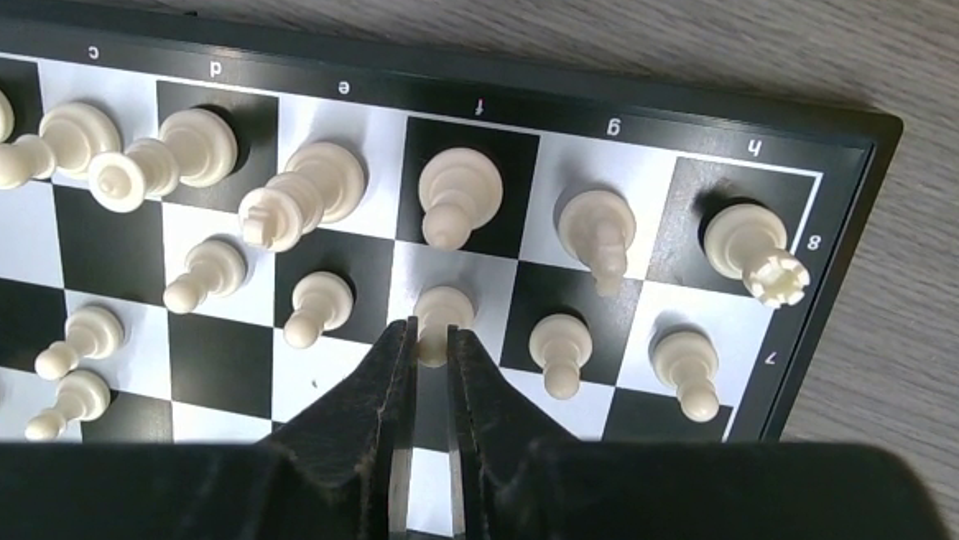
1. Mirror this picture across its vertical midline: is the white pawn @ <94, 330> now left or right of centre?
right
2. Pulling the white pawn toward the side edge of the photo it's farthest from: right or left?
right
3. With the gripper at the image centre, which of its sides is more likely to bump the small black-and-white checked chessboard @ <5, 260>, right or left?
left
